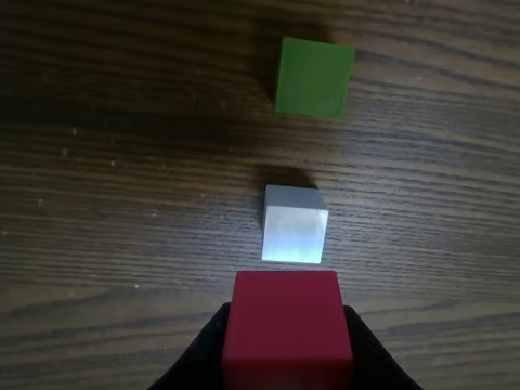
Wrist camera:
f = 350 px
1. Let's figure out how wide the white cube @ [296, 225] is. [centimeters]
2.7
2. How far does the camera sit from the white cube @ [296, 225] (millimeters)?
147
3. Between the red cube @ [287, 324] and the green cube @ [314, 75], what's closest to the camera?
red cube
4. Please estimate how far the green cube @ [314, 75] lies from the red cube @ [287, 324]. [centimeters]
8.6
